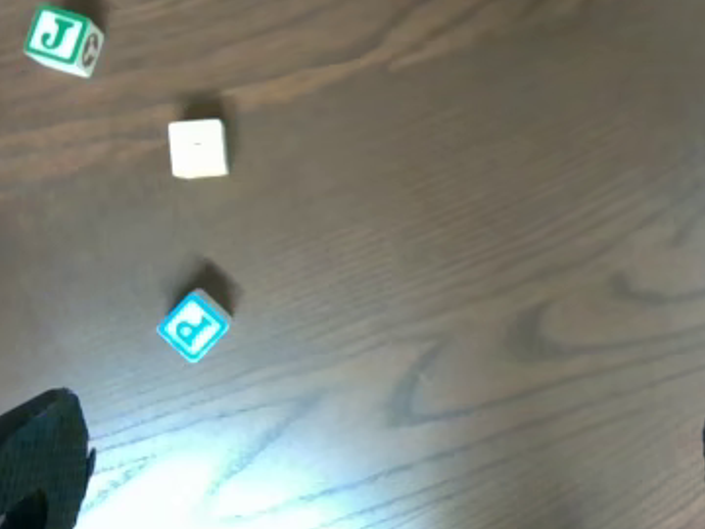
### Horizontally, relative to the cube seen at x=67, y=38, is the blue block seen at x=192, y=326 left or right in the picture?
Right.

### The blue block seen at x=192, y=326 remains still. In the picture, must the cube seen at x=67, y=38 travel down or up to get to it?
Down.

